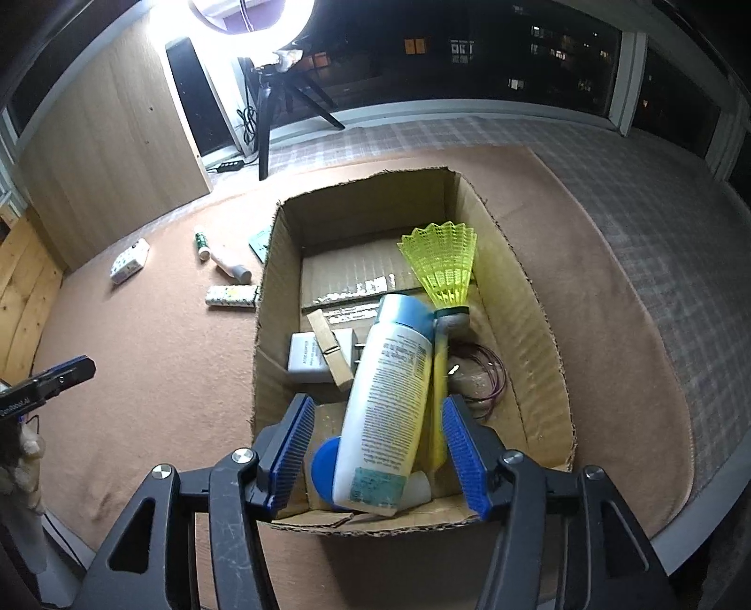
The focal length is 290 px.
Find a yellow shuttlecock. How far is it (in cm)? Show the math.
Location: (439, 255)
Endpoints: (428, 226), (467, 289)
Size in the image = √((467 − 428)² + (289 − 226)²) = 74 px
Actual size ≈ 5.3 cm
Distance = focal length × actual size / size in the image = 290 × 5.3 / 74 = 20.8 cm
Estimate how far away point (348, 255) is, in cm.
26.7
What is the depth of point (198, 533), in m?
0.16
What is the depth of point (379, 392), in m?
0.16
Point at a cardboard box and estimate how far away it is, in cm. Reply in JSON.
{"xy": [334, 257], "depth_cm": 26.8}
